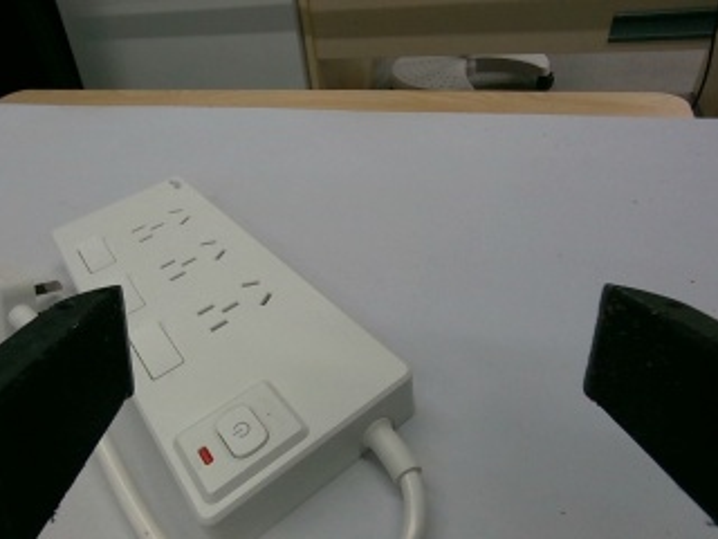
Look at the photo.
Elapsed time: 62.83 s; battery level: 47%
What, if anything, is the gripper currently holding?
The gripper is open and is not holding anything.
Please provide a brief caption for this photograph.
White power strip on a pale tabletop
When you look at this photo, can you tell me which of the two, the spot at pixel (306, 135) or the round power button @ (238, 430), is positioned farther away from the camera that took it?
The spot at pixel (306, 135) is the farther one.
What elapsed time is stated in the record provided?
62.83 s
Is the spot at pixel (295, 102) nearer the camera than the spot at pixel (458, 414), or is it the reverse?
It looks like the spot at pixel (458, 414) is nearer.
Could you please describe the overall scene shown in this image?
A white power strip with several sockets, switches and a power button rests on a pale tabletop, with a white cable leading from it. Two dark gripper fingers enter the view from the left and right edges. Beyond the wooden edge of the table, pale and beige surfaces and a partly visible white object can be seen.
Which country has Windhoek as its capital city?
Windhoek is the capital city of Namibia.
